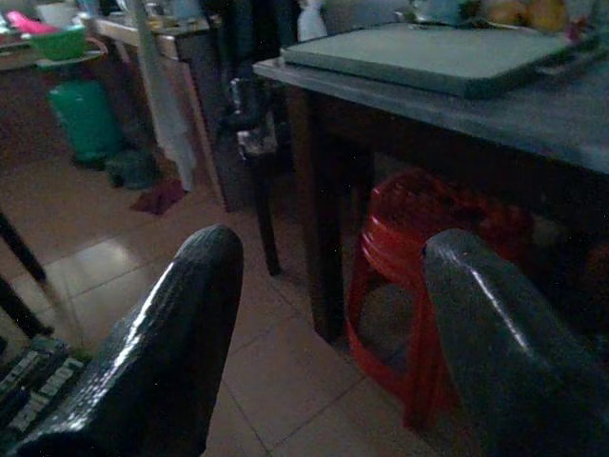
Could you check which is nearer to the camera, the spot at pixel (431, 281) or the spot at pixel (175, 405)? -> spot at pixel (175, 405)
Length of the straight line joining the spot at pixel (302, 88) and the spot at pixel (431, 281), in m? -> 0.530
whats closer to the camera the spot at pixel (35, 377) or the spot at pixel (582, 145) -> spot at pixel (582, 145)
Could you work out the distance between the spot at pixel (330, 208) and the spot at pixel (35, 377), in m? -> 0.707
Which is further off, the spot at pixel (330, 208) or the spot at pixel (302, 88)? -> spot at pixel (330, 208)
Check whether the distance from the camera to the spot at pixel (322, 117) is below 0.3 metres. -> No.
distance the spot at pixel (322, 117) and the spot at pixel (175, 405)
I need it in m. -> 0.571
